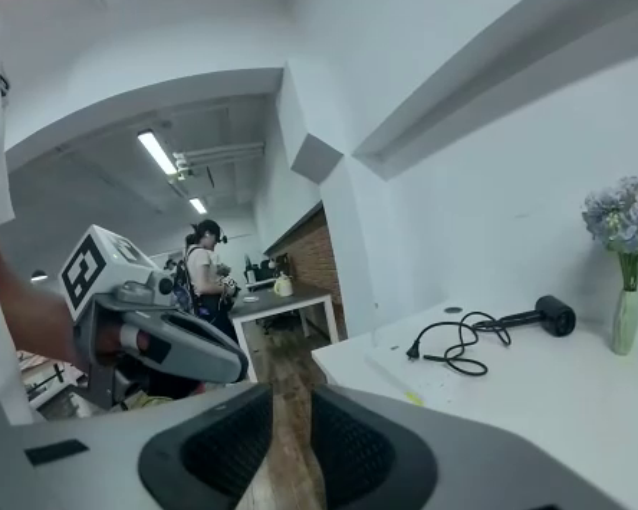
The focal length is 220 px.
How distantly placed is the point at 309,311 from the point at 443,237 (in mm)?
2335

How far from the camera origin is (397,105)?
0.687 m

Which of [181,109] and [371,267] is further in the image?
[181,109]

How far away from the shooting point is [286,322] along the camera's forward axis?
10.916 feet

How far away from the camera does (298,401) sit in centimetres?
143.2

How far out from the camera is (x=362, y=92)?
826 mm

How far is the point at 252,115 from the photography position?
2557 mm

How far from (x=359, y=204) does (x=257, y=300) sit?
4.137ft

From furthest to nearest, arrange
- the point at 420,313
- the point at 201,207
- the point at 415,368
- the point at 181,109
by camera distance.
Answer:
the point at 201,207 → the point at 181,109 → the point at 420,313 → the point at 415,368

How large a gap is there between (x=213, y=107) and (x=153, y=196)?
3042 millimetres

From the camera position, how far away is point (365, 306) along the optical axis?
1.134 m

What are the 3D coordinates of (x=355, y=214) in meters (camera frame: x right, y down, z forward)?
(0.180, -0.198, 1.066)

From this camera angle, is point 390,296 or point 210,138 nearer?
point 390,296

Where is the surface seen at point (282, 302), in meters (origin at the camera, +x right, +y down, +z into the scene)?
(-0.280, 0.363, 1.620)

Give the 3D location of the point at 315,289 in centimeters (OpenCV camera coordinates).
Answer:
(-3.0, 30.9, 193.5)

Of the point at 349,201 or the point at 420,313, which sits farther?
the point at 349,201

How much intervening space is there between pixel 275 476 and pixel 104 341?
1260mm

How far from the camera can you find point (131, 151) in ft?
7.999

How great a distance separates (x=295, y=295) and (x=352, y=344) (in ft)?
3.929

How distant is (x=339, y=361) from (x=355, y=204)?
73.3 centimetres

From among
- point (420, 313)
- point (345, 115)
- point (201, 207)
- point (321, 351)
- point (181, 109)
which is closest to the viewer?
point (321, 351)

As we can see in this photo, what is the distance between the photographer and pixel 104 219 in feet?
12.298

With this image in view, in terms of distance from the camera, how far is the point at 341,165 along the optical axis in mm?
1082
